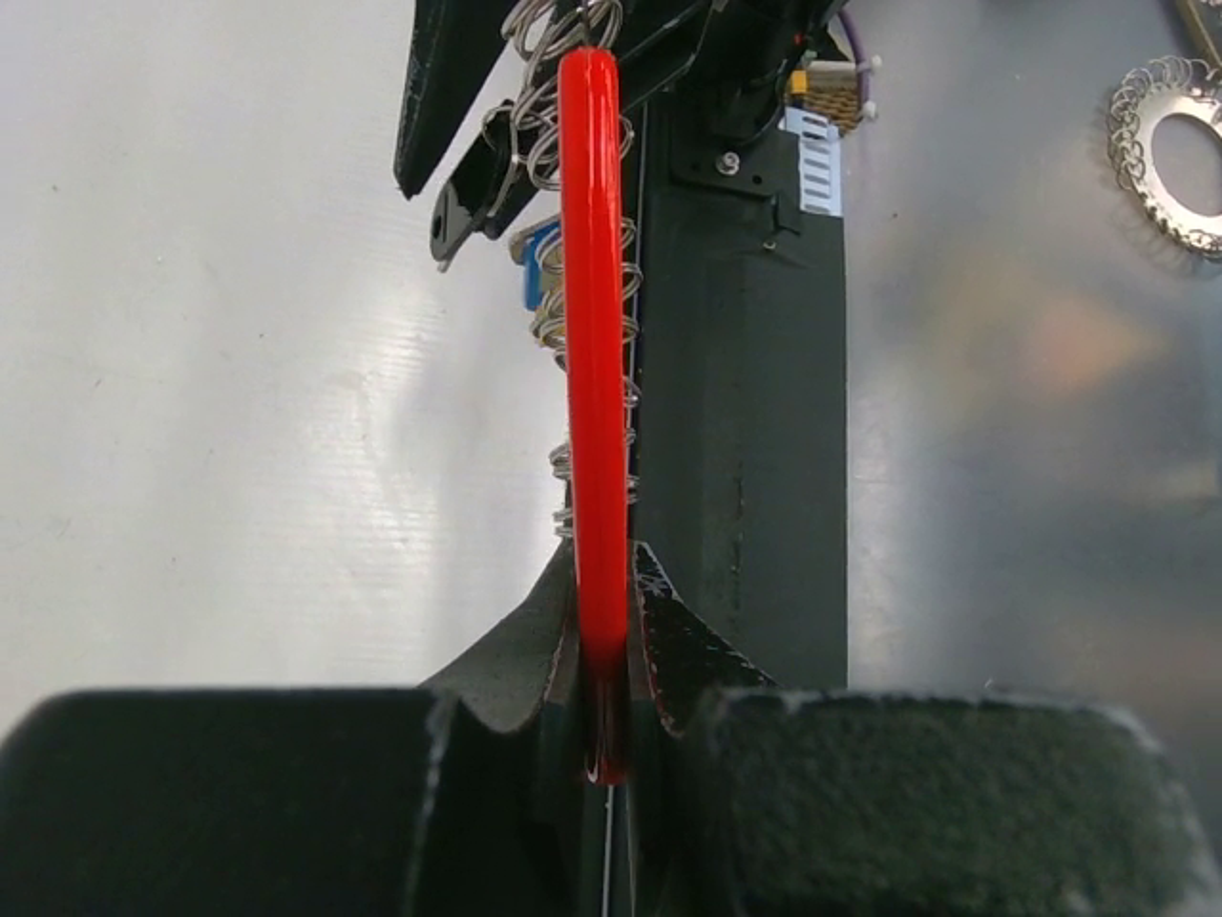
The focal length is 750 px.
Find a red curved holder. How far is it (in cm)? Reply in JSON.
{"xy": [587, 67], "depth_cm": 7.6}
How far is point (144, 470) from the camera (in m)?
0.341
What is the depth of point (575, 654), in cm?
9.2
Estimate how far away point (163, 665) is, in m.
0.329
